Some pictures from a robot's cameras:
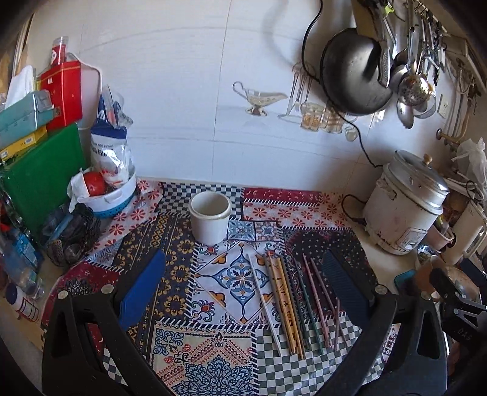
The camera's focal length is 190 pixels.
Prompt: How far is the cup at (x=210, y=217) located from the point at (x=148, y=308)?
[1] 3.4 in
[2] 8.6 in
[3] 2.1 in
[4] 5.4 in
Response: 2

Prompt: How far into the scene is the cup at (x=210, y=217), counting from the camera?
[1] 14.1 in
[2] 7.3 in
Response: 1

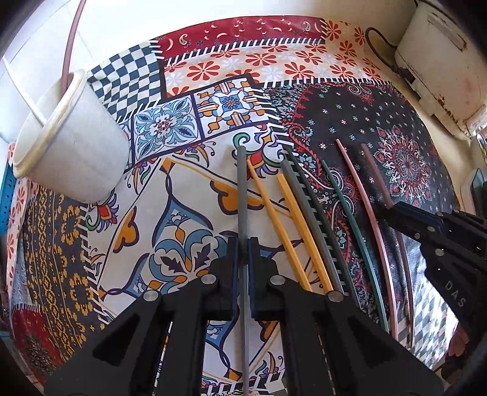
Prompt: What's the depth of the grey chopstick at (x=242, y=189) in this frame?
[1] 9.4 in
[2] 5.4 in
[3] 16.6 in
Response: 2

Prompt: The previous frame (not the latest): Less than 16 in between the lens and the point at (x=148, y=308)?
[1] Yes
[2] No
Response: 1

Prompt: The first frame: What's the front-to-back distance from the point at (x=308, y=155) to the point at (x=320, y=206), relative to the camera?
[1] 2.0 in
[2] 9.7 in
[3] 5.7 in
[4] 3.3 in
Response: 4

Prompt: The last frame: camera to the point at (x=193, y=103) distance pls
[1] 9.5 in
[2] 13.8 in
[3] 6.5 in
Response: 3

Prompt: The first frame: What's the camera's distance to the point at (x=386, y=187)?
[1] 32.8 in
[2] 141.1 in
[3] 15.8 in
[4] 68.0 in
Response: 3

